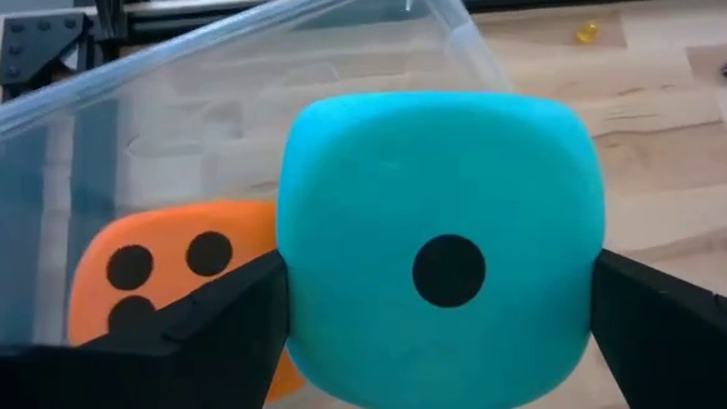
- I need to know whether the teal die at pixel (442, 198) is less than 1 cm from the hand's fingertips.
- No
